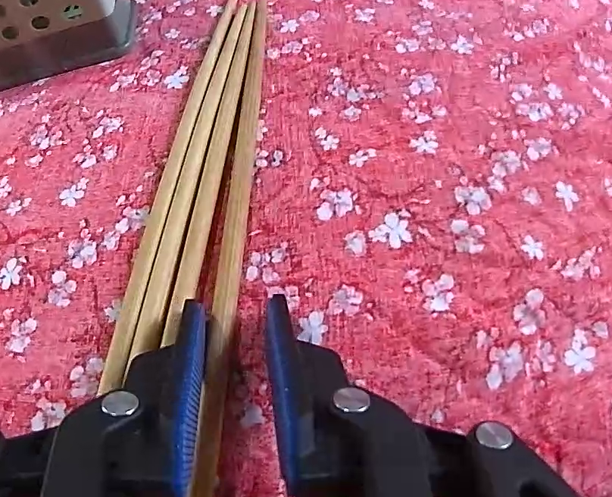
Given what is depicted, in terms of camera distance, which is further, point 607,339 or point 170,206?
point 170,206

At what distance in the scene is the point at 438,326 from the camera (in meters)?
0.130

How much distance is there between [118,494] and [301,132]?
14.0cm

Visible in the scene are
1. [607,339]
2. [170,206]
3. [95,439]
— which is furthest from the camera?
[170,206]

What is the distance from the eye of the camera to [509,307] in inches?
5.14

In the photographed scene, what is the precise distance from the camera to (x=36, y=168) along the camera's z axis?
0.558ft

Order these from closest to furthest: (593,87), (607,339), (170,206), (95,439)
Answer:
1. (95,439)
2. (607,339)
3. (170,206)
4. (593,87)

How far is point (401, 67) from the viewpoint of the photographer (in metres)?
0.189

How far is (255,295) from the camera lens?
0.457ft

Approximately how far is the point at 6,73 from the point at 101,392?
0.184 meters

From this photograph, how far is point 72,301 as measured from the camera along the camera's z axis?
14.0 cm

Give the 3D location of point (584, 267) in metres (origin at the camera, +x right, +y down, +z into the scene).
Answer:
(0.091, 0.008, 0.133)

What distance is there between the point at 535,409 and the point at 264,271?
0.300 ft

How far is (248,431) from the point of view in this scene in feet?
0.390

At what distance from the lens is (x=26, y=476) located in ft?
0.193

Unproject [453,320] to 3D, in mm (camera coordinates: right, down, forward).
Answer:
(43, 21, 130)

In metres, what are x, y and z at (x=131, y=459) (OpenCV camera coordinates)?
(-0.026, 0.034, 0.065)

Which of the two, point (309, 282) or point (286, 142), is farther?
point (286, 142)

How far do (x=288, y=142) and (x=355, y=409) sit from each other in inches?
4.54

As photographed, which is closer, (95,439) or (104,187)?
(95,439)

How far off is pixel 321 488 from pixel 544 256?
0.108 m

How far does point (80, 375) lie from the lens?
12.7cm

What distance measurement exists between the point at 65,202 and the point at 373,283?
0.382 ft
